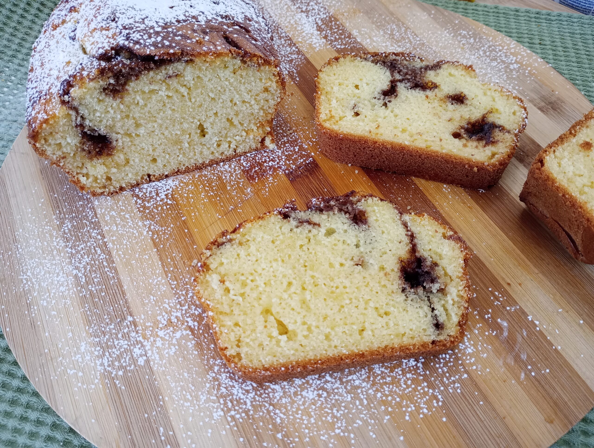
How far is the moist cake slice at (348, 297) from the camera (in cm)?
19.9
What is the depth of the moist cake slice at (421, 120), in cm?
24.8
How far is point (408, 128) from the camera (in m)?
0.238
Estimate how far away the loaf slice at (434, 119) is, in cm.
24.8
